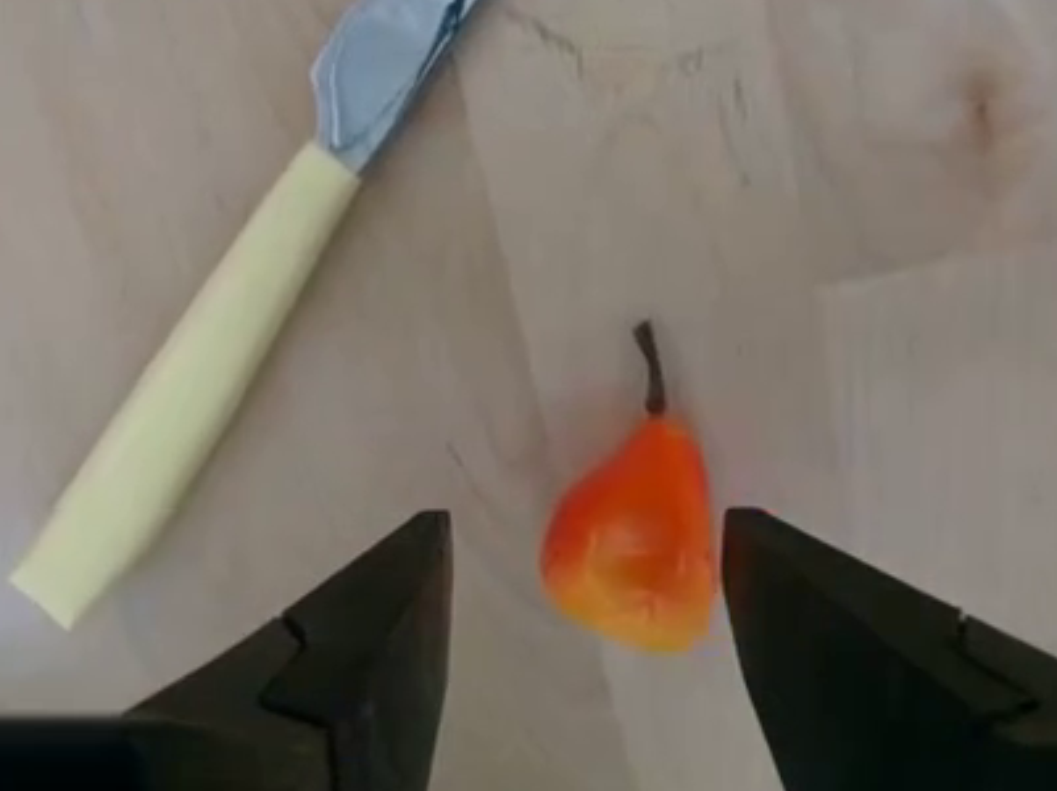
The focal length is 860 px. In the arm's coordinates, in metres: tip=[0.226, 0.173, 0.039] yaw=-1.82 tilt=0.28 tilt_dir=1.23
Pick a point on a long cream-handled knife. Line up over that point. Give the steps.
Long cream-handled knife: pixel (259, 275)
Spot straight below the gripper: (619, 456)
Offset right in the picture ≈ -0.061 m
Offset up in the picture ≈ 0.026 m
Picture right, in the arm's axes = (cos(yaw), sin(yaw)) = (cos(-1.82), sin(-1.82)) = (-0.247, -0.969)
Picture up, in the arm's axes = (-sin(yaw), cos(yaw)) = (0.969, -0.247)
Move = offset right × picture right + offset up × picture up = -0.061 × (-0.247, -0.969) + 0.026 × (0.969, -0.247) = (0.040, 0.053) m
New position = tip + move = (0.226, 0.173) + (0.040, 0.053) = (0.266, 0.226) m
Distance to move = √(0.040² + 0.053²) = 0.066 m
Lined up already (within 0.02 m)? 0.066 ≥ 0.02, so no
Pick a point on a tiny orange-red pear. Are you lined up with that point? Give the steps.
Tiny orange-red pear: pixel (636, 531)
Spot straight below the gripper: (619, 456)
Offset right in the picture ≈ 0.004 m
Offset up in the picture ≈ -0.008 m
Picture right, in the arm's axes = (cos(yaw), sin(yaw)) = (cos(-1.82), sin(-1.82)) = (-0.247, -0.969)
Picture up, in the arm's axes = (-sin(yaw), cos(yaw)) = (0.969, -0.247)
Move = offset right × picture right + offset up × picture up = 0.004 × (-0.247, -0.969) + (-0.008) × (0.969, -0.247) = (-0.009, -0.002) m
New position = tip + move = (0.226, 0.173) + (-0.009, -0.002) = (0.217, 0.171) m
Distance to move = √((-0.009)² + (-0.002)²) = 0.009 m
Lined up (within 0.02 m)? 0.009 < 0.02, so yes
